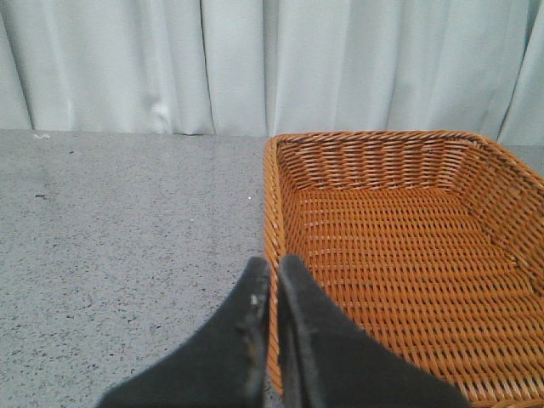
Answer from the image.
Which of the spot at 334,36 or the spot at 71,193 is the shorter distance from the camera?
The spot at 71,193 is the nearer one.
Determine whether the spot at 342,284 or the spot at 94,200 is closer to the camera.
That's the spot at 342,284.
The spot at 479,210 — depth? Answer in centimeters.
About 40.8 centimeters from the camera.
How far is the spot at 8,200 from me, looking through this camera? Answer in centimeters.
That's 45.7 centimeters.
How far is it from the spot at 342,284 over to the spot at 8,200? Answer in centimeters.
Roughly 37.0 centimeters in a straight line.
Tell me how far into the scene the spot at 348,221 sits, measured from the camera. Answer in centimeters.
The spot at 348,221 sits about 40.2 centimeters away.
